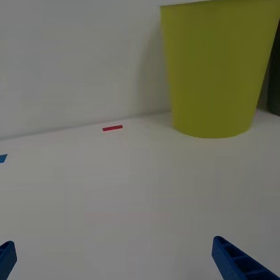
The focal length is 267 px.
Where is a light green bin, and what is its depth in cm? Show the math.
Pixel: (215, 67)
Opposite edges: (168, 73), (268, 62)
Size in pixels = √((268 − 168)² + (73 − 62)²) = 101 px
True size ≈ 16.7 cm
Depth = focal length × true size ÷ size in pixels = 267 × 16.7 ÷ 101 = 44.1 cm
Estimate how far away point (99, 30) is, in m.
0.535
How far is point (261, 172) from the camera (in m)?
0.388
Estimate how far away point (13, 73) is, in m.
0.557
